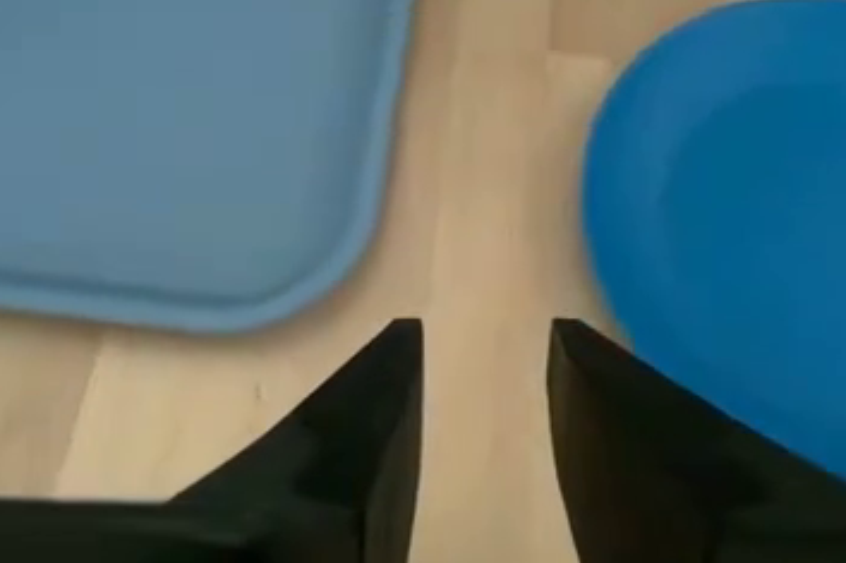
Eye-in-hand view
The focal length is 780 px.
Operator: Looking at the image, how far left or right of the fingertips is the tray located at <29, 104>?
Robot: Left 8.3 in
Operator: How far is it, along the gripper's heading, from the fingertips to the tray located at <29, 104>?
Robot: Roughly 12.0 in
